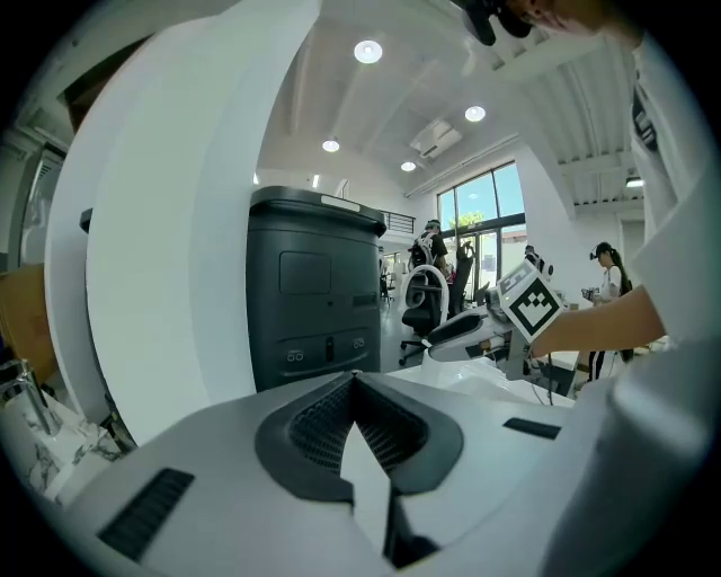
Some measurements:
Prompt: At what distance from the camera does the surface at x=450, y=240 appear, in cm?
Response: 481.3 centimetres

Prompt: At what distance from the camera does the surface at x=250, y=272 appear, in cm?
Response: 35.9 centimetres

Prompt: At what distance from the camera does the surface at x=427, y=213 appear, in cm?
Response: 537.9 centimetres

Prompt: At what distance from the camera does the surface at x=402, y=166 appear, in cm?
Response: 443.8 centimetres

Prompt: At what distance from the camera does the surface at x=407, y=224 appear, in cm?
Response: 578.9 centimetres

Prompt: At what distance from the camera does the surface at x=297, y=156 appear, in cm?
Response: 414.0 centimetres

